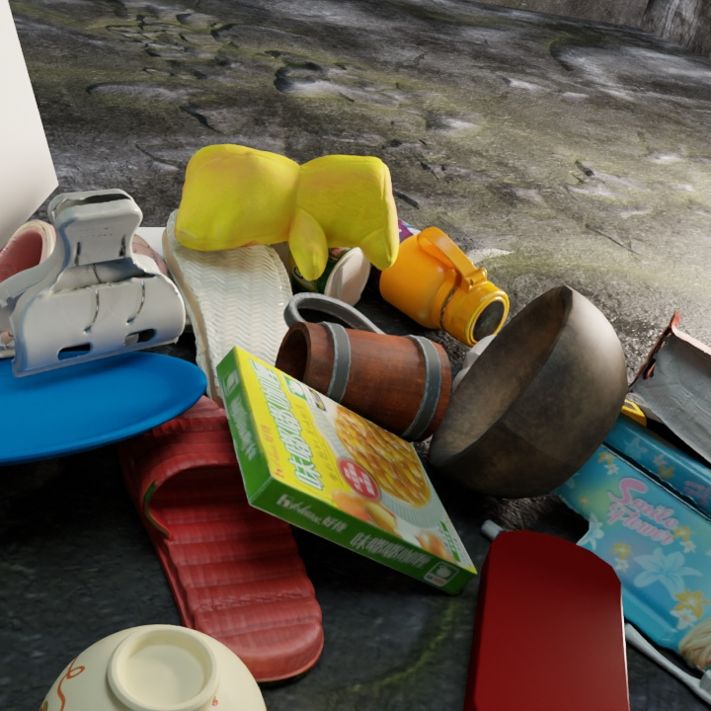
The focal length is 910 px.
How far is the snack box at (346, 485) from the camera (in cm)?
57.5
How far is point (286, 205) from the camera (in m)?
0.746
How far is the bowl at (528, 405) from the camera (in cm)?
65.2
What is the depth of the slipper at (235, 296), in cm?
76.1
